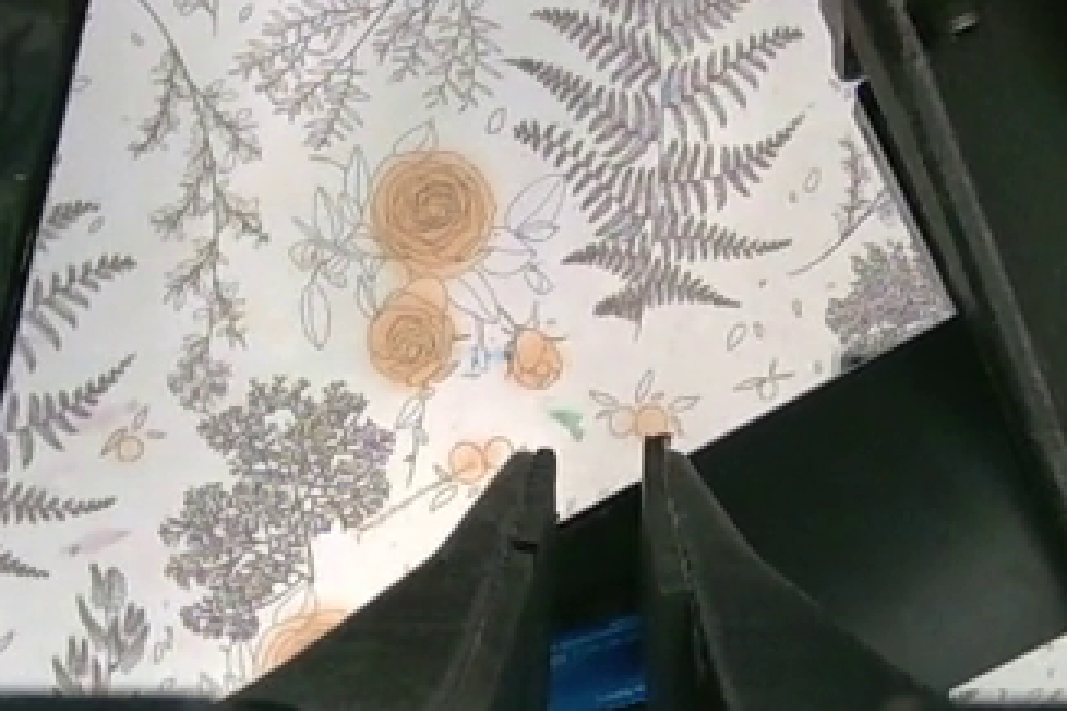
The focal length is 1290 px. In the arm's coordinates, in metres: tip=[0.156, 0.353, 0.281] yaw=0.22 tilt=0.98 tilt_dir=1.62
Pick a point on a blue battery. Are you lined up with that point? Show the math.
Blue battery: pixel (600, 660)
Going straight down, the gripper lands at: (408, 447)
Error right in the picture ≈ 0.000 m
Error up in the picture ≈ -0.022 m
Picture right, in the arm's axes = (cos(yaw), sin(yaw)) = (cos(0.22), sin(0.22)) = (0.976, 0.218)
Picture up, in the arm's axes = (-sin(yaw), cos(yaw)) = (-0.218, 0.976)
Move = error right × picture right + error up × picture up = 0.000 × (0.976, 0.218) + (-0.022) × (-0.218, 0.976) = (0.005, -0.021) m
Goal = tip + move = (0.156, 0.353) + (0.005, -0.021) = (0.161, 0.332) m
Distance to move = √(0.005² + (-0.021)²) = 0.022 m
Lined up (within 0.02 m)? 0.022 ≥ 0.02, so no
